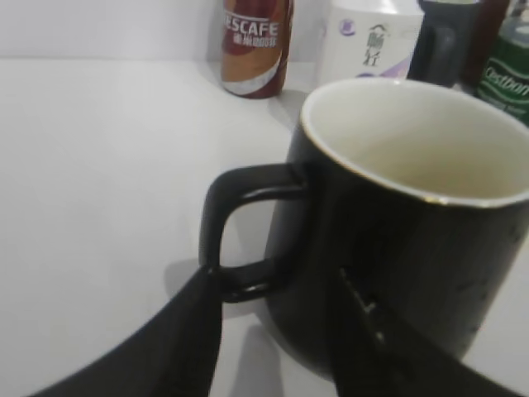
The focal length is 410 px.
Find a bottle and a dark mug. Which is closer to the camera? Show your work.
Bottle: pixel (258, 25), depth ≈ 30.5 cm
Dark mug: pixel (392, 148), depth ≈ 16.9 cm
Compare the depths: 16.9 < 30.5
Closer to the camera: dark mug
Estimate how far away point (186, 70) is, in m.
0.378
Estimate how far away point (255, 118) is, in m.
0.314
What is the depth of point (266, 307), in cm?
16.9
